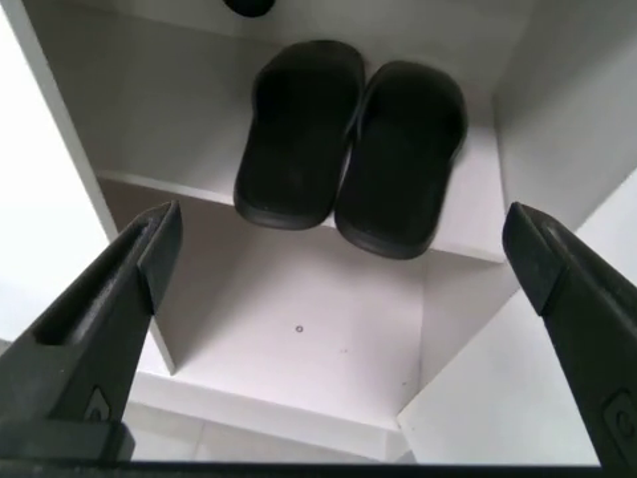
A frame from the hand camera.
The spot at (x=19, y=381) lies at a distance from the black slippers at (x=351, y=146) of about 32 centimetres.
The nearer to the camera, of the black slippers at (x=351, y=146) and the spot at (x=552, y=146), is the spot at (x=552, y=146).
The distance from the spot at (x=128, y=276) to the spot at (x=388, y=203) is 25 centimetres.
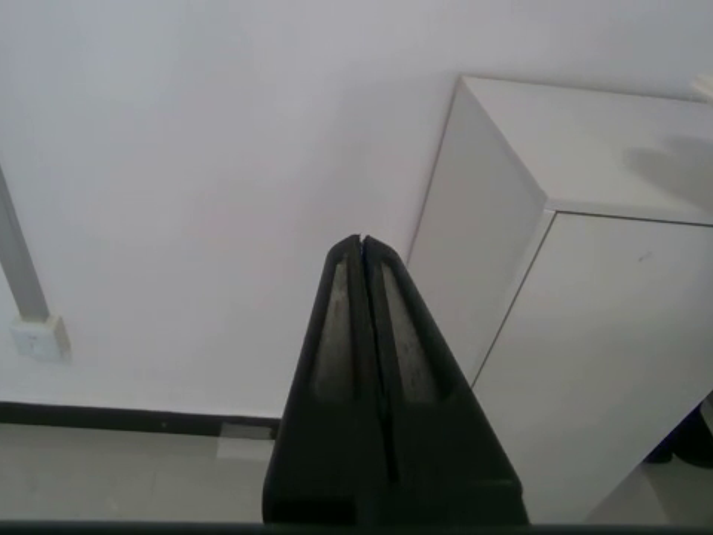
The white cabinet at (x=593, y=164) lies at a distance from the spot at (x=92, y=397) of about 96 centimetres.
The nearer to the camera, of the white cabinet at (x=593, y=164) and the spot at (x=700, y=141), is the white cabinet at (x=593, y=164).
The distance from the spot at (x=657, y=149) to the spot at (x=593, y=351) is 20 centimetres.
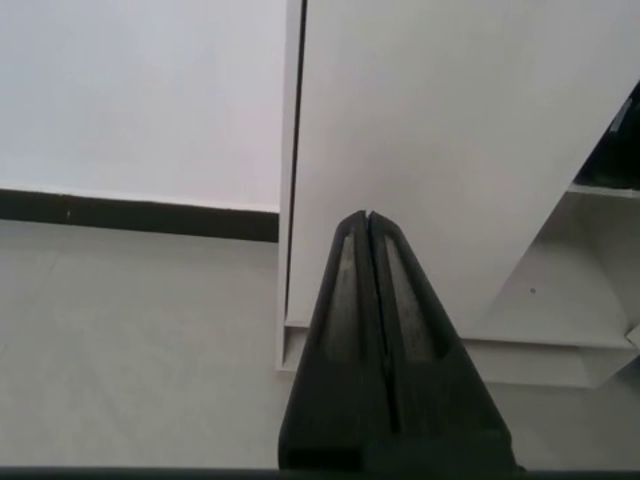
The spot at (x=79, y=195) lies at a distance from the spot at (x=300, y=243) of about 53 centimetres.
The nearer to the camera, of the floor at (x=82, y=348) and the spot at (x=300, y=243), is the spot at (x=300, y=243).
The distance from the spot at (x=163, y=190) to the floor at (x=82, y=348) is 29 centimetres.
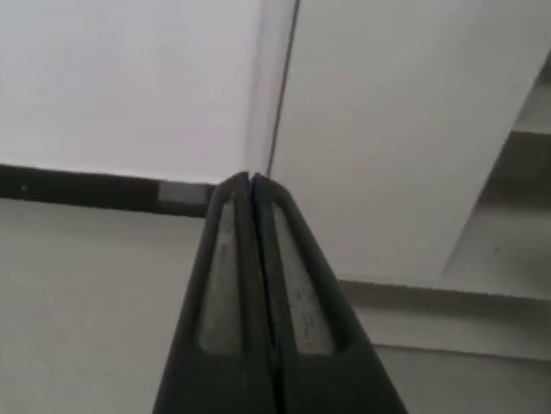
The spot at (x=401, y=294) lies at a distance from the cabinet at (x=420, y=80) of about 46 centimetres.
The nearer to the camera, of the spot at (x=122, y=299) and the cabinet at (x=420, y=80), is the cabinet at (x=420, y=80).
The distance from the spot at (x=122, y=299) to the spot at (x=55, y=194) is 28 centimetres.
